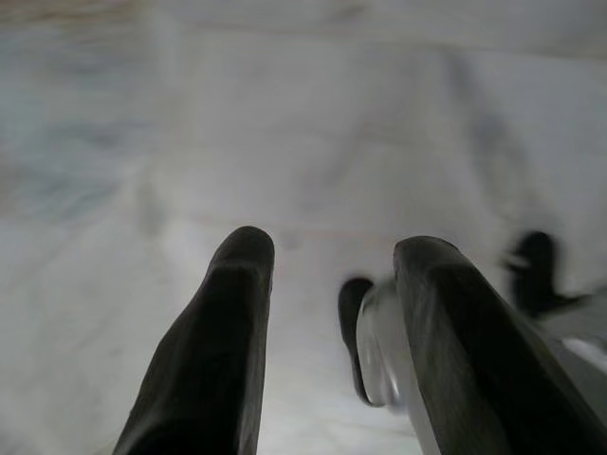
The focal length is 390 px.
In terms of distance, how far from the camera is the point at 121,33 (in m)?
0.779

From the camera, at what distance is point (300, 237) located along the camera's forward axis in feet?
2.139

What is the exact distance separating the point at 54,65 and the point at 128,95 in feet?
0.603

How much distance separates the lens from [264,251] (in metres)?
0.089

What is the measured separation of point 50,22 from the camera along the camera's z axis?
0.802 metres

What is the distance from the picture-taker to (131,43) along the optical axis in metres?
0.776

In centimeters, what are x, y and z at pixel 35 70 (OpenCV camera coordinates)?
(-55.9, -32.9, 80.5)

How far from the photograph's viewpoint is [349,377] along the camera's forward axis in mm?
643

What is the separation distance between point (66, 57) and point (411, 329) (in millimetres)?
952

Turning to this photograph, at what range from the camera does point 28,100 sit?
805 millimetres

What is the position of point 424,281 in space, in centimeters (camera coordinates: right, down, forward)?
(2.4, 1.1, 7.7)

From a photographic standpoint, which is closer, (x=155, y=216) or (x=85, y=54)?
(x=155, y=216)

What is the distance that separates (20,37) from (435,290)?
1047mm

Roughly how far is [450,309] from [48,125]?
0.942 m

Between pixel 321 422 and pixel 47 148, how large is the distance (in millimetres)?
759

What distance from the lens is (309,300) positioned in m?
0.652

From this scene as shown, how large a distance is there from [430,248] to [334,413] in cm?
65.2

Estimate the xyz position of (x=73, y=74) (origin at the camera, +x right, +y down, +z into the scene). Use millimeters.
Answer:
(-474, -317, 793)

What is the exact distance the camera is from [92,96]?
2.575 ft
